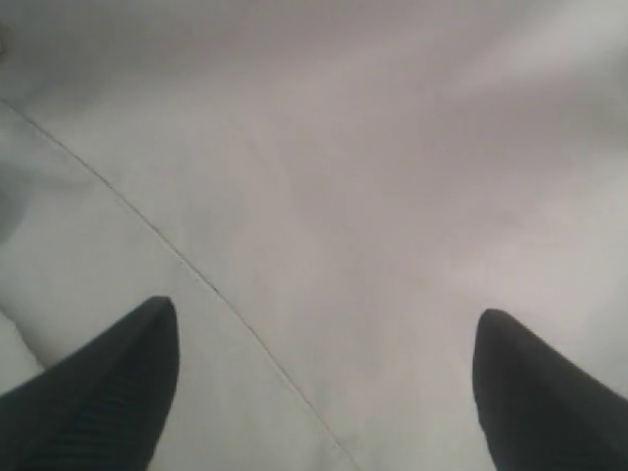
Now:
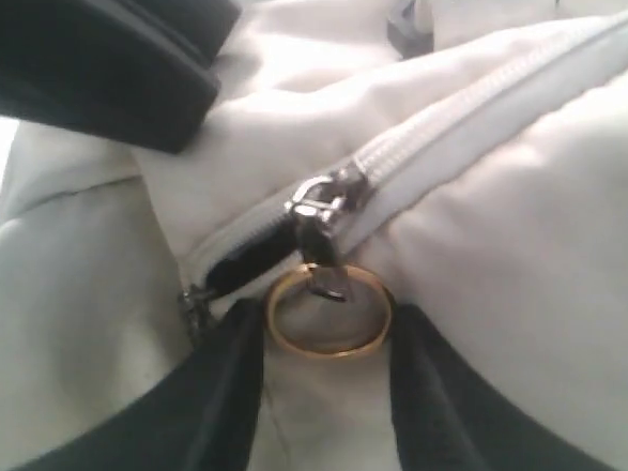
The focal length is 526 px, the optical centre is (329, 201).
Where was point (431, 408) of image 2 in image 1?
on the gripper
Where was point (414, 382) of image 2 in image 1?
on the gripper
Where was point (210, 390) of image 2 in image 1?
on the gripper
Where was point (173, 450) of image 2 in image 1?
on the gripper
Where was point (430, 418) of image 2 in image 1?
on the gripper
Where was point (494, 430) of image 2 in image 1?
on the gripper
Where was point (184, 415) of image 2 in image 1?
on the gripper
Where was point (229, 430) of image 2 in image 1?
on the gripper
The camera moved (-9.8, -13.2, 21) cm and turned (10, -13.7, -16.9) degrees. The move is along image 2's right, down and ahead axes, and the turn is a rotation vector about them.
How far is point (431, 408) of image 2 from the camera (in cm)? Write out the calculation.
In image 1: it moves with the camera, so can't triangulate
Depth ~ 8.0 cm
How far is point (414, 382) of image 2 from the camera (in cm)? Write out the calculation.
In image 1: it moves with the camera, so can't triangulate
Depth ~ 8.4 cm
